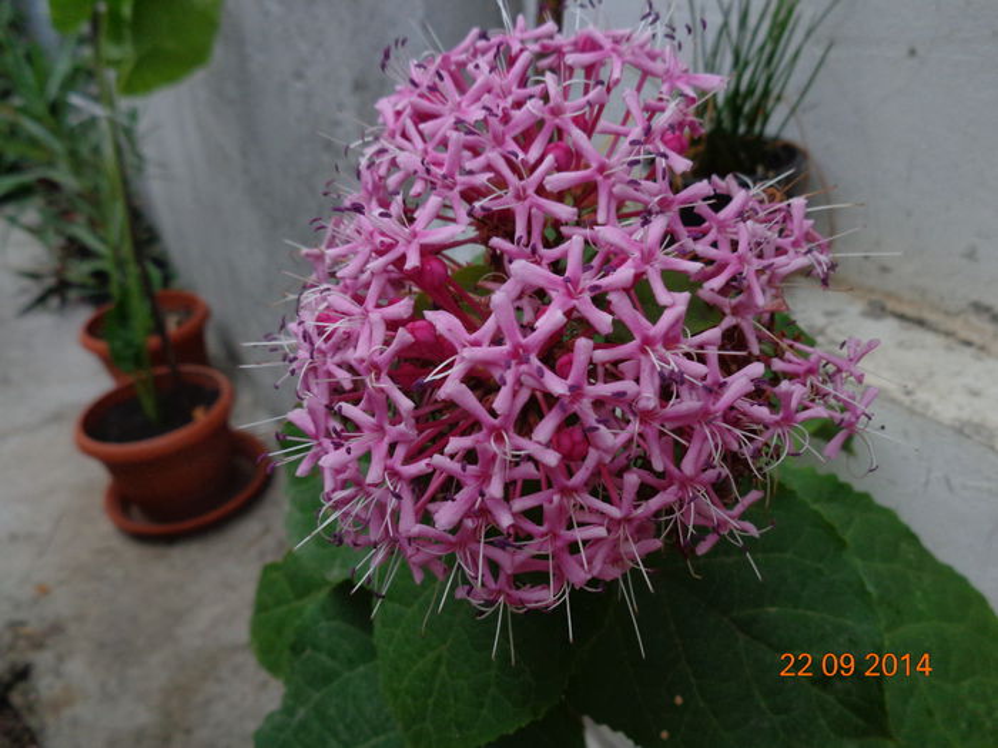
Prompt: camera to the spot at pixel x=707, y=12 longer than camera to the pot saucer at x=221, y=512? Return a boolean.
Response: False

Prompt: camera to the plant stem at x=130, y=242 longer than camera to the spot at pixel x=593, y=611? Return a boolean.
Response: True

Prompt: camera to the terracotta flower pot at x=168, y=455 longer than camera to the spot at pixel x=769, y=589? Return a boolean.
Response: True

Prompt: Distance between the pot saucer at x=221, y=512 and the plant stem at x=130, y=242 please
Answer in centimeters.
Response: 34.4

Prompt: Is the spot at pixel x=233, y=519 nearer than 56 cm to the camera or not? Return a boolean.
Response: False

